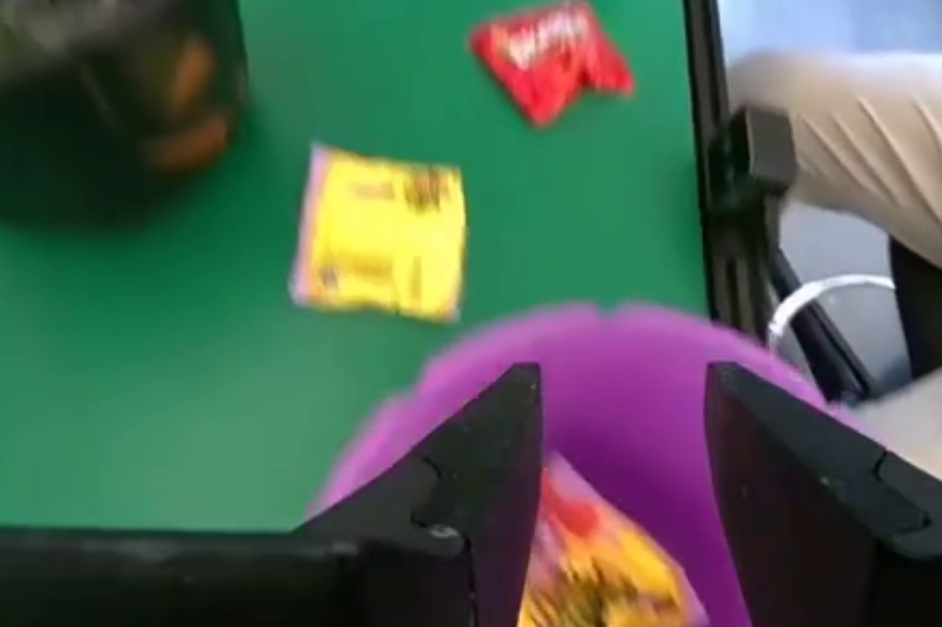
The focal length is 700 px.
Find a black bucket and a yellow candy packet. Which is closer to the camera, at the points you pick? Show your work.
Black bucket: at (52, 136), depth ≈ 22.9 cm
Yellow candy packet: at (384, 223), depth ≈ 33.8 cm
Comparison: 22.9 < 33.8
Answer: black bucket
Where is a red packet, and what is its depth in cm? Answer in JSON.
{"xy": [552, 57], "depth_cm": 39.5}
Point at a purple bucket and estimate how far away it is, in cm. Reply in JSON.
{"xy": [624, 358], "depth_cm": 21.2}
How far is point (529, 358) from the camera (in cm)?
20.0
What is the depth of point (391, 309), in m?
0.325
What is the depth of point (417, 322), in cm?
32.5
